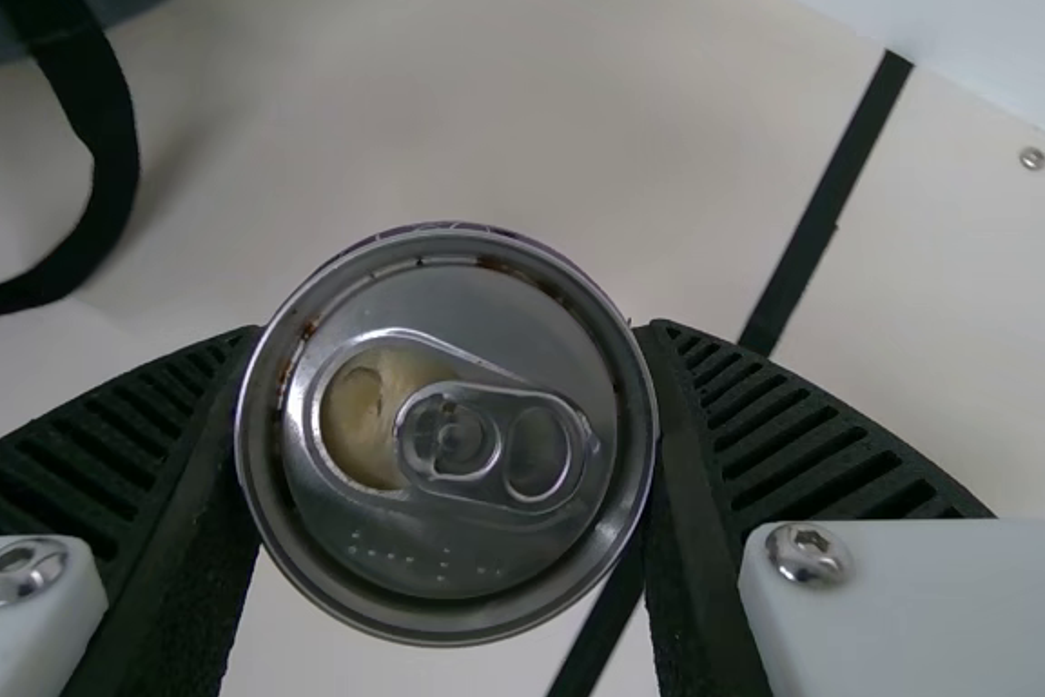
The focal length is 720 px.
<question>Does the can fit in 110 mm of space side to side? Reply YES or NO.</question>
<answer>YES</answer>
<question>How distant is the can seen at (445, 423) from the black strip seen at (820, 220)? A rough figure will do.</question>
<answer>341 mm</answer>
